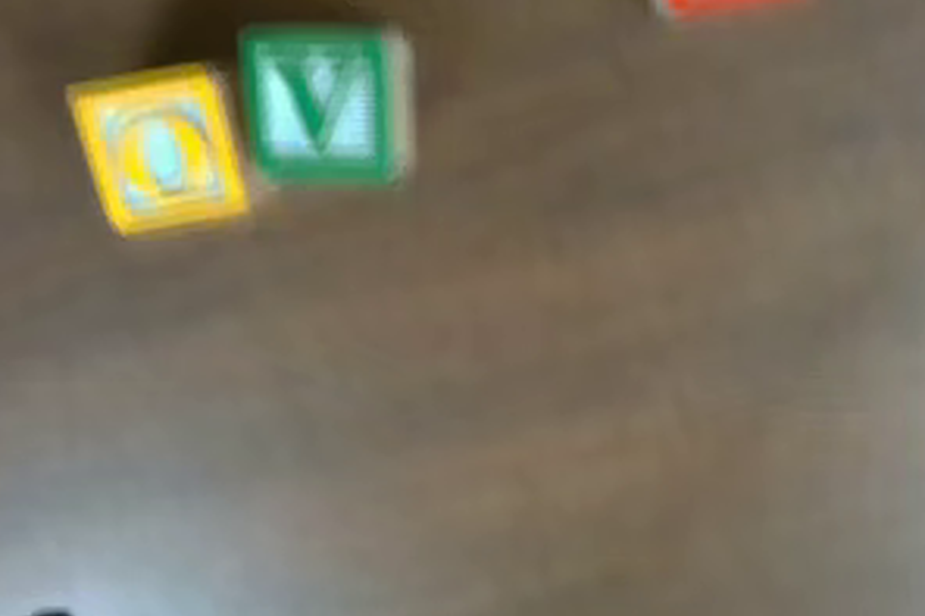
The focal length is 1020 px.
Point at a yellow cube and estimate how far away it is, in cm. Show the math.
Pixel: (151, 117)
Edge pixels: (141, 72), (178, 227)
Span in pixels = √((178 − 141)² + (227 − 72)²) = 159 px
True span ≈ 3.3 cm
Distance from the camera = focal length × true span / span in pixels = 1020 × 3.3 / 159 = 21.2 cm
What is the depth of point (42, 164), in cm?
24.6
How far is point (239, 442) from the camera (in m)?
0.269
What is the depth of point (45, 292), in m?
0.255
